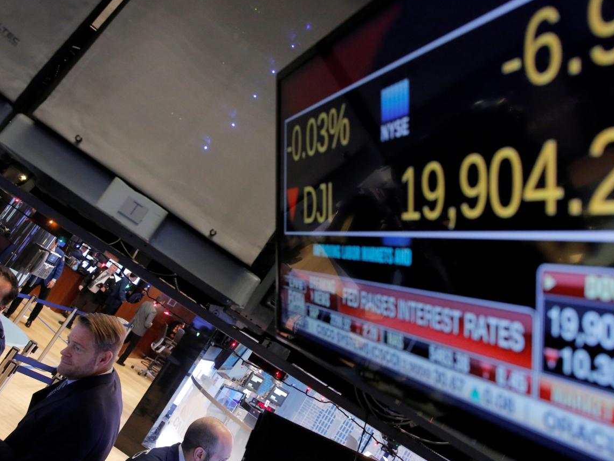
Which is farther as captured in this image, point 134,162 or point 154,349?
point 154,349

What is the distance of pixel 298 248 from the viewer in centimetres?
195

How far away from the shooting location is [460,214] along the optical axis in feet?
4.07

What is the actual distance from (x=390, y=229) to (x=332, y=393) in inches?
68.1

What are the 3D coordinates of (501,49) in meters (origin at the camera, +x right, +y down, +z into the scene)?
(0.41, -0.38, 1.18)

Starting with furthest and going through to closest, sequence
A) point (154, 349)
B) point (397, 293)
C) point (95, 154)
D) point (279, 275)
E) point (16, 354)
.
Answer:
point (154, 349)
point (16, 354)
point (95, 154)
point (279, 275)
point (397, 293)

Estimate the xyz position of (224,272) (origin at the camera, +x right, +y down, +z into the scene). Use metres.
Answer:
(-0.42, 0.21, 2.85)

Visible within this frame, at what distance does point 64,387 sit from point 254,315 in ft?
4.17

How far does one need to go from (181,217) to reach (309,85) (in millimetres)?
1125

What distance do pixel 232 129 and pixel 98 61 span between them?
0.71 m

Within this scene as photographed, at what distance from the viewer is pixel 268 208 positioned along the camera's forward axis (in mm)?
2768

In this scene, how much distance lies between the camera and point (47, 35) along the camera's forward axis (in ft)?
8.88

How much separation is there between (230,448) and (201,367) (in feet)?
15.8

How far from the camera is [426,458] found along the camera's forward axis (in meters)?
2.88

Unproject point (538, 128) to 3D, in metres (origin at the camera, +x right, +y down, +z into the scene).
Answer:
(0.45, -0.20, 1.08)

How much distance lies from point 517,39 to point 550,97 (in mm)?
166

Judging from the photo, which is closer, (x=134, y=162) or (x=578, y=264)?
(x=578, y=264)

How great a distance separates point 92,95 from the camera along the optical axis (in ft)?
8.98

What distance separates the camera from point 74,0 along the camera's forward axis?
2.73 metres

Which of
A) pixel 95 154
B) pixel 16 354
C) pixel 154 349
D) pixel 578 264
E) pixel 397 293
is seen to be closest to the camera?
pixel 578 264

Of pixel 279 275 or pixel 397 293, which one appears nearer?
pixel 397 293

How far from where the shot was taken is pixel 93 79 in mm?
2734

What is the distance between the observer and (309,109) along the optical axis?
1903 millimetres
